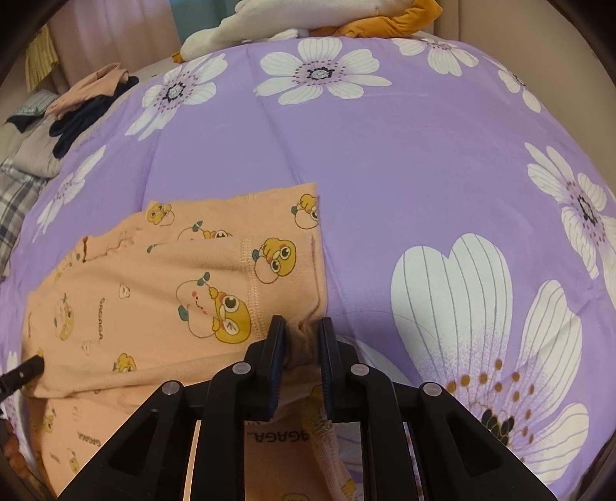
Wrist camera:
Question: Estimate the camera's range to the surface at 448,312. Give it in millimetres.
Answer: It's 109 mm away.

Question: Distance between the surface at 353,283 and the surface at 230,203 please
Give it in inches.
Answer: About 3.9 in, straight-line.

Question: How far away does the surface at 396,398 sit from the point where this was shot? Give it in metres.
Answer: It's about 0.064 m away.

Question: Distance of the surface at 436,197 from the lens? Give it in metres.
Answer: Roughly 0.151 m from the viewpoint.

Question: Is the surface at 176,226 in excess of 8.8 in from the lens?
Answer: no

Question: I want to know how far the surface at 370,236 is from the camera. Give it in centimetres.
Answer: 13.9 cm from the camera.

